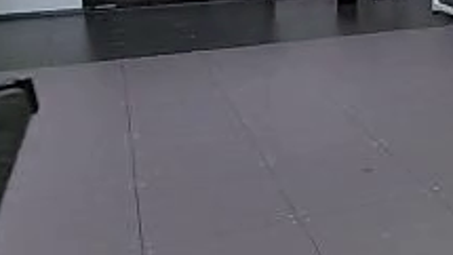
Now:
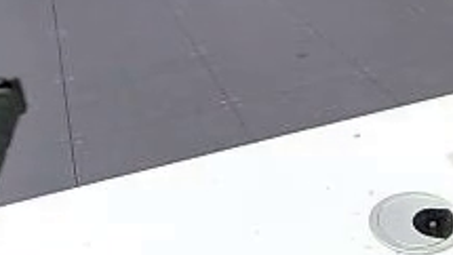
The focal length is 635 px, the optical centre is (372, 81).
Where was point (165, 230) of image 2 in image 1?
out of view
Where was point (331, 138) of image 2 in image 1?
out of view
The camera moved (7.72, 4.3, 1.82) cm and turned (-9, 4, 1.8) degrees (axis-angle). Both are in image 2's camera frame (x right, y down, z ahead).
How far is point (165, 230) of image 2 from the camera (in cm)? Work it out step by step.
Match in image 1: out of view, so can't triangulate
Depth ~ 40.7 cm
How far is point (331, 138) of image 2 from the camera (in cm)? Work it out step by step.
Match in image 1: out of view, so can't triangulate
Depth ~ 50.9 cm
